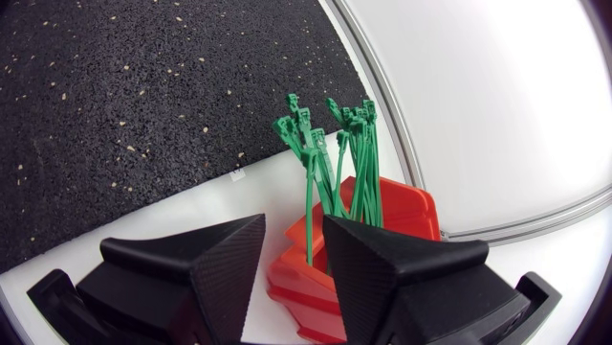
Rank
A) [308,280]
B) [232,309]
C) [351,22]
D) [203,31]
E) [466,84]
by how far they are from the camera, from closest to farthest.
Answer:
[232,309]
[308,280]
[203,31]
[466,84]
[351,22]

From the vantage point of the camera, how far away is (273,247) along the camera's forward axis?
196 mm

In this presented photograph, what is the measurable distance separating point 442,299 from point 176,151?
0.17 metres

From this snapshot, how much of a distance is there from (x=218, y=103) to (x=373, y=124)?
0.477ft

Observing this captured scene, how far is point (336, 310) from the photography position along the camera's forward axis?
11.9cm

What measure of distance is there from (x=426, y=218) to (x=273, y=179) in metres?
0.16

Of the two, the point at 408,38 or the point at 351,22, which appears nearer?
the point at 408,38

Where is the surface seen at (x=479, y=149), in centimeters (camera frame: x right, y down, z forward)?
(42.1, -2.7, 37.1)

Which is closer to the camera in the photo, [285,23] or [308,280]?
[308,280]

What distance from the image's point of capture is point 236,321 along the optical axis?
0.217 ft

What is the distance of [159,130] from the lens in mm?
138

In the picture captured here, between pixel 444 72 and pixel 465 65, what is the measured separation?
5.8 cm

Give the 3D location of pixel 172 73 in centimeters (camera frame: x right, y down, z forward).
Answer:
(-10.6, -7.5, 15.2)

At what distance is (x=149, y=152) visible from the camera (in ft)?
0.43

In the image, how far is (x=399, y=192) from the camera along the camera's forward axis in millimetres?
199

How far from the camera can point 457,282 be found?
3.4 cm

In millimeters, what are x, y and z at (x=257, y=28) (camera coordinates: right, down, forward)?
(-50, -168, 235)

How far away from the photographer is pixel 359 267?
6.1 cm

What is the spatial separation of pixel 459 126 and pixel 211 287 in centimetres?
53.8

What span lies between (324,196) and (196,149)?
104 mm

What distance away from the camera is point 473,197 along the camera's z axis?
401mm

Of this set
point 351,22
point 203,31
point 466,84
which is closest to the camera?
point 203,31
